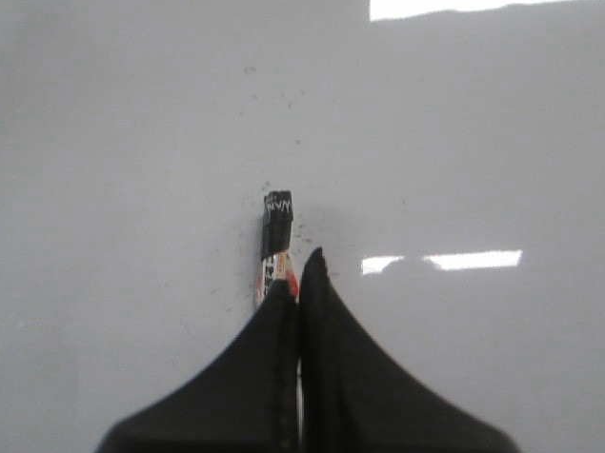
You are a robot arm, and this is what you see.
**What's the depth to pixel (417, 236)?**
~33.8 centimetres

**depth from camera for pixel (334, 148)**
~35.1 centimetres

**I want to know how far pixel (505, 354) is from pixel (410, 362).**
~6.4 centimetres

